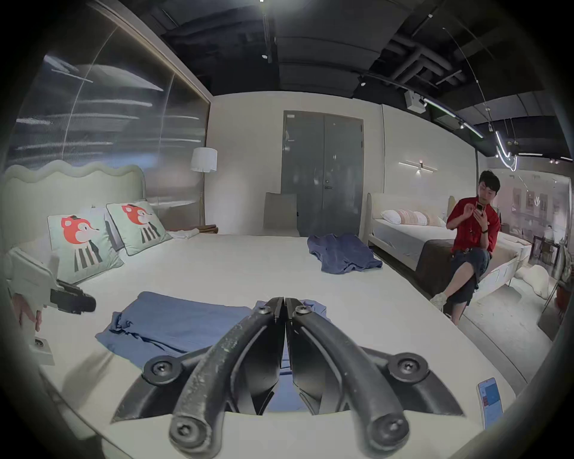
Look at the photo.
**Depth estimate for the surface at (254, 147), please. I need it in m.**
2.60 metres

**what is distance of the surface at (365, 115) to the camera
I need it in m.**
2.46 metres

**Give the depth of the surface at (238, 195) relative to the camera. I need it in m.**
2.73 metres

